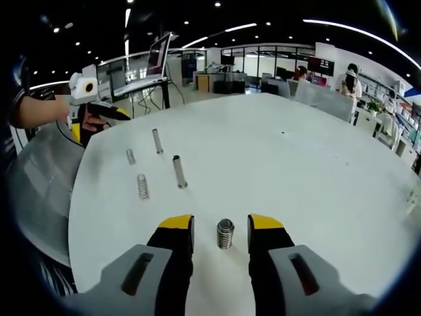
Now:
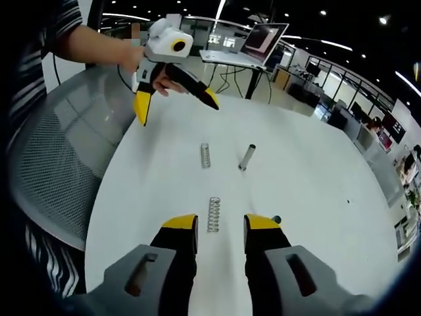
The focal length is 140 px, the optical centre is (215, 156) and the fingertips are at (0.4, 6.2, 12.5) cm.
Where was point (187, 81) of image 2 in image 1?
[104, 111]
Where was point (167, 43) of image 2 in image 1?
[81, 88]
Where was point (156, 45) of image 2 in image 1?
[75, 92]
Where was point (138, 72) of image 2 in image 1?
[69, 115]
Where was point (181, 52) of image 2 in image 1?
[92, 92]
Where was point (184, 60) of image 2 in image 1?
[96, 97]
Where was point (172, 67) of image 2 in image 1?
[90, 105]
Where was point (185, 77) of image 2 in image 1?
[101, 108]
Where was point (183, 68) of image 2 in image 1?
[97, 103]
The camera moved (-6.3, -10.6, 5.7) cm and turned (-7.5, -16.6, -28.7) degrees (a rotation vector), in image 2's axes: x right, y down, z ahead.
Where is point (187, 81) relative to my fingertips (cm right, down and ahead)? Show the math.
Match in image 1: (104, 111)
Lens distortion: too large to triangulate
Depth ≈ 24.0 cm
Right of the camera ≈ -5.5 cm
Down from the camera ≈ -14.3 cm
Offset = (right, down, depth) − fingertips = (-5.5, -14.3, 24.0) − (0.4, 6.2, 12.5) = (-5.9, -20.5, 11.5) cm
If I closed now, would that point be between the fingertips? no
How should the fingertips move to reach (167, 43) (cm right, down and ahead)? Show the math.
Match in image 1: (81, 88)
Lens distortion: too large to triangulate
Depth ≈ 16.0 cm
Right of the camera ≈ -7.7 cm
Down from the camera ≈ -18.2 cm
Offset = (right, down, depth) − fingertips = (-7.7, -18.2, 16.0) − (0.4, 6.2, 12.5) = (-8.1, -24.4, 3.5) cm
If I closed now, would that point be between the fingertips? no
